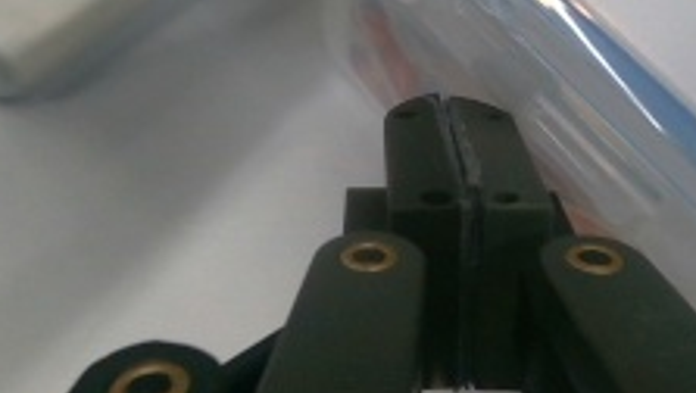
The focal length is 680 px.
Input: Tell me the distance between the camera and the spot at pixel 110,363. (Unit: cm) Just the number.
Output: 6.6
Input: Tell me the distance between the camera and the spot at pixel 326,235. (Unit: cm) Just the number.
Output: 13.8
Input: Tell me the distance between the camera and the spot at pixel 491,251. (Unit: cm) Just the number.
Output: 8.4
Input: Tell me the distance between the camera and the spot at pixel 688,151. (Unit: cm) Just the number.
Output: 8.7
Input: Tell me the distance between the camera and the spot at pixel 529,42. (Unit: cm) Just the number.
Output: 9.8
